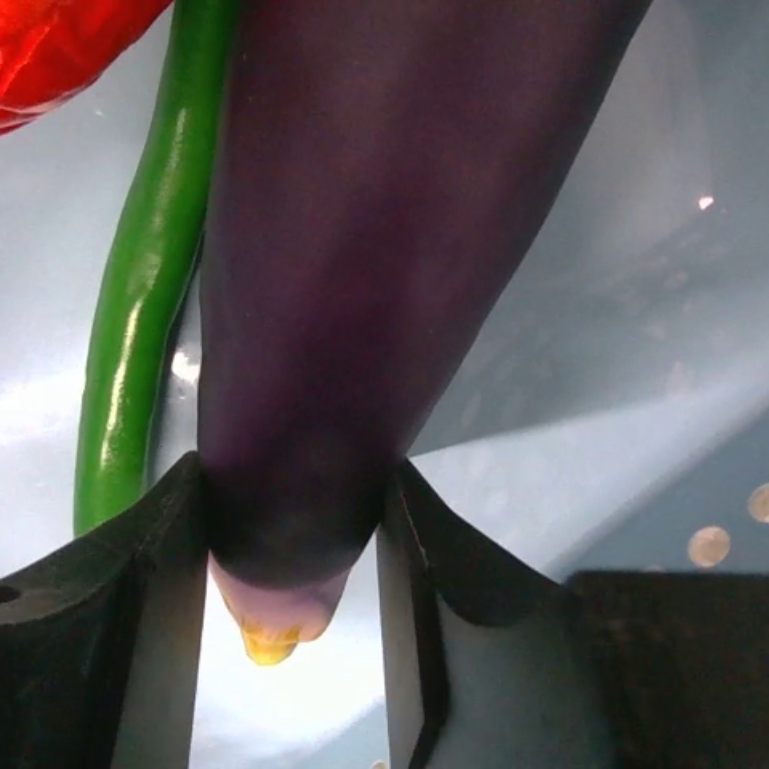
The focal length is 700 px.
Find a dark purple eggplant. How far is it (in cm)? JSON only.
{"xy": [414, 104], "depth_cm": 7.8}
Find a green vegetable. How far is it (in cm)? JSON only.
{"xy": [154, 247], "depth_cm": 12.0}
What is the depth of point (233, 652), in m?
0.187
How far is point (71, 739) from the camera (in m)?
0.061
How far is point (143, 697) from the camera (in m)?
0.079
